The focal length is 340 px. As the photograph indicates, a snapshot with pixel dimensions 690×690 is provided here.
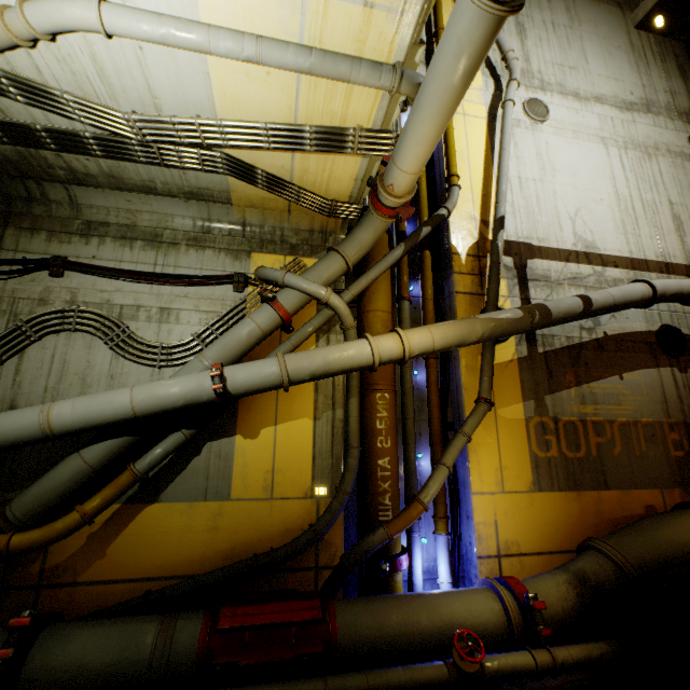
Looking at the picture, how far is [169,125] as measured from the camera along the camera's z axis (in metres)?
4.67

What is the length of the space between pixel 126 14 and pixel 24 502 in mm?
5763

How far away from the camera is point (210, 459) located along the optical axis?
18.7 ft

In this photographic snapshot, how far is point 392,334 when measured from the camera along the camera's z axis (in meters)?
5.66

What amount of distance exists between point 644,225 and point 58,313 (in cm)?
1342

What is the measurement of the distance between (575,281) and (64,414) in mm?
10094

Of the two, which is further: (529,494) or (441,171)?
(441,171)

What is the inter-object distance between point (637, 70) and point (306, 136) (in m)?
12.8

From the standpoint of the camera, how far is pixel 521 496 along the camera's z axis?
6.59m

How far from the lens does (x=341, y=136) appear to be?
4828 mm

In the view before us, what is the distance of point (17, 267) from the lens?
19.2 ft

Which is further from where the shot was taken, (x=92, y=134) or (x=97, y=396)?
(x=92, y=134)

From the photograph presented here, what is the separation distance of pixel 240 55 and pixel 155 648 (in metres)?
6.67

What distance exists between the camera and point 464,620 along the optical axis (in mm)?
4680

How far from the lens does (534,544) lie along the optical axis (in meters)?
6.40

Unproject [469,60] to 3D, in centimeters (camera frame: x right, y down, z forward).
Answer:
(124, -283, 343)

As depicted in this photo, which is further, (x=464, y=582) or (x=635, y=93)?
(x=635, y=93)

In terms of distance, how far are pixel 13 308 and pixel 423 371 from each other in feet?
24.3

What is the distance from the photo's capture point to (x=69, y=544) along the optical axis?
5043mm

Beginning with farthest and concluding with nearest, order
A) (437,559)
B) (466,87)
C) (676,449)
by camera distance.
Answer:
(676,449)
(437,559)
(466,87)

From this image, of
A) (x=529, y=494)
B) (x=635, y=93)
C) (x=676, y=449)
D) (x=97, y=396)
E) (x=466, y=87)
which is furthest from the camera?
(x=635, y=93)

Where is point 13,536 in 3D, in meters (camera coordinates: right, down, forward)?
(-3.98, 2.29, 4.14)

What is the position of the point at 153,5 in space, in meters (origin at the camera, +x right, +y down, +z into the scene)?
(-1.93, -3.42, 3.48)
